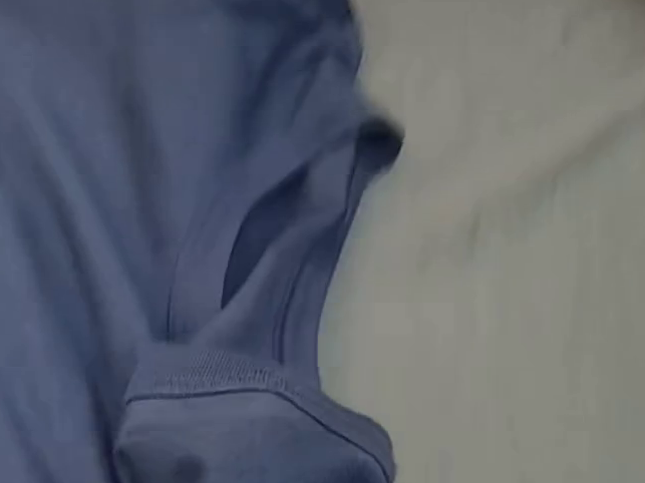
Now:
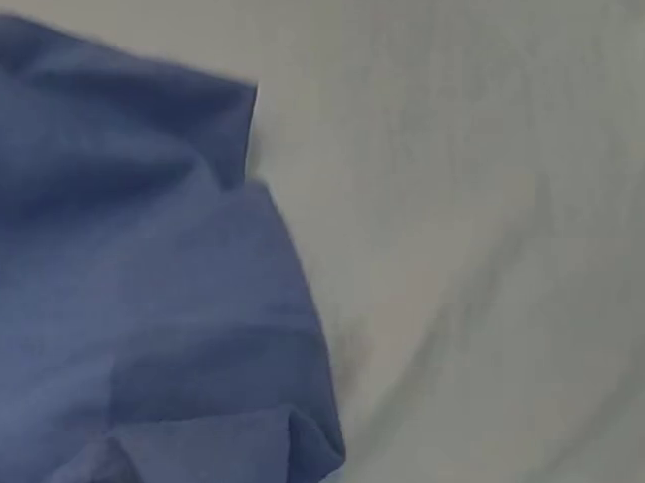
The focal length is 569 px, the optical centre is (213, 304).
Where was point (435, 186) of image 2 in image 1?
[405, 23]
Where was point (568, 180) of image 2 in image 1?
[484, 34]
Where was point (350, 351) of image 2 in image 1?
[360, 60]
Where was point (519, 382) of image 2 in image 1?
[445, 86]
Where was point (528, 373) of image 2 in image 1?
[450, 85]
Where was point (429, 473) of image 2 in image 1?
[399, 100]
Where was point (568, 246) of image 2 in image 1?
[479, 54]
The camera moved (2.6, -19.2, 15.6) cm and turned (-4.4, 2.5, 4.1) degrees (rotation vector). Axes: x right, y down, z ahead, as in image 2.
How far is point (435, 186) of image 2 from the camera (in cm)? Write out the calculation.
Same point in image 1: (405, 23)
Lens distortion: too large to triangulate
Estimated depth ≈ 18.8 cm
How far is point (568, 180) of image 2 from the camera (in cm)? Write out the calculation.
Same point in image 1: (484, 34)
Lens distortion: too large to triangulate
Estimated depth ≈ 20.0 cm
